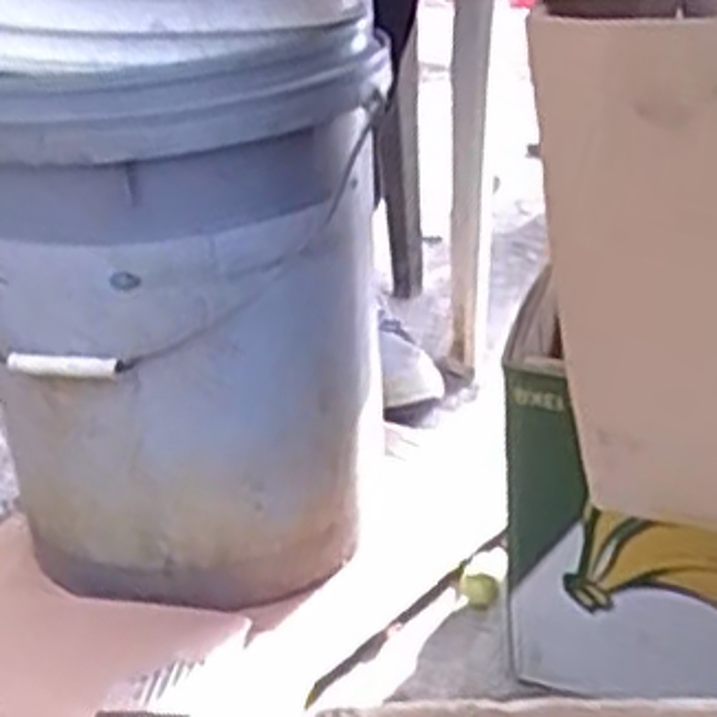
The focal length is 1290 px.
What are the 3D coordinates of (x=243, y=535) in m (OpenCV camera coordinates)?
(-0.079, 0.120, 0.875)

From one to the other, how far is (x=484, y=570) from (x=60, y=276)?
1.202ft

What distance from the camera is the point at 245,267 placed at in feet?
2.64

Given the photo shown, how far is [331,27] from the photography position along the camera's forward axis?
79.1 cm

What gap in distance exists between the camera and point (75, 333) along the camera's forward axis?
80.3 centimetres

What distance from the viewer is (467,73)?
1147 mm

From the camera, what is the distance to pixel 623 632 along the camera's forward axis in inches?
30.93

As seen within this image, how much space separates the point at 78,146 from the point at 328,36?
168 mm

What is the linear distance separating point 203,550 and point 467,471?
1.189 ft

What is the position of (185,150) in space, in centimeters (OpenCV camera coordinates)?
(-10.3, -12.4, 76.5)

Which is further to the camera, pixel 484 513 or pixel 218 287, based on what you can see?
pixel 484 513

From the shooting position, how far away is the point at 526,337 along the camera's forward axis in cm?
73.2

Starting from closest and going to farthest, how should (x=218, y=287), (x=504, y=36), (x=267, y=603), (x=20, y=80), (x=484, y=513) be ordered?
1. (x=20, y=80)
2. (x=218, y=287)
3. (x=267, y=603)
4. (x=484, y=513)
5. (x=504, y=36)

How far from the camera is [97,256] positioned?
77.7 cm

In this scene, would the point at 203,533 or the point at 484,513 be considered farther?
the point at 484,513

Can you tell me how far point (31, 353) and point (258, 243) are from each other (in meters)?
0.16

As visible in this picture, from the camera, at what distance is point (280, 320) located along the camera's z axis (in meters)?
0.84

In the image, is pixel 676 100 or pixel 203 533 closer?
pixel 676 100

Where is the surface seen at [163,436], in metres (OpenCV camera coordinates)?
(-0.126, 0.051, 0.831)

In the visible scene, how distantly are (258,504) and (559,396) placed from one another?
24.5cm

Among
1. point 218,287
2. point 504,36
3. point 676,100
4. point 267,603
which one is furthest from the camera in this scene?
point 504,36

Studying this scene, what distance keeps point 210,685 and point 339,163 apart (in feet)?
1.10

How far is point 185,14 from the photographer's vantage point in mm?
731
